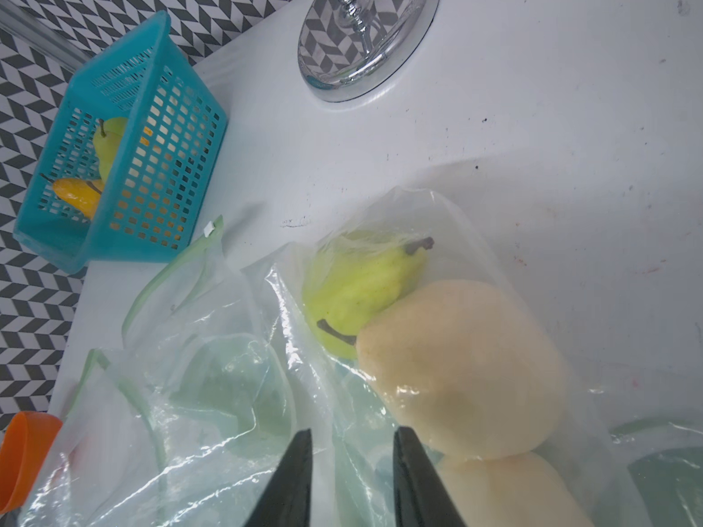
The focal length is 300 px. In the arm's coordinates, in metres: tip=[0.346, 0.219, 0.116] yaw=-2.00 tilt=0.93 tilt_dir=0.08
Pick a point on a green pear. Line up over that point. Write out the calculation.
Green pear: pixel (366, 267)
Where the gripper would land: (394, 423)
Error right in the picture ≈ -0.014 m
Error up in the picture ≈ 0.069 m
Picture right, in the arm's axes = (cos(yaw), sin(yaw)) = (cos(-2.00), sin(-2.00)) = (-0.416, -0.909)
Picture up, in the arm's axes = (-sin(yaw), cos(yaw)) = (0.909, -0.416)
Move = error right × picture right + error up × picture up = -0.014 × (-0.416, -0.909) + 0.069 × (0.909, -0.416) = (0.069, -0.016) m
Target = tip + move = (0.346, 0.219) + (0.069, -0.016) = (0.415, 0.203) m
Distance to move = √(0.069² + (-0.016)²) = 0.071 m
Lined up before moving (within 0.02 m)? 0.071 ≥ 0.02, so no
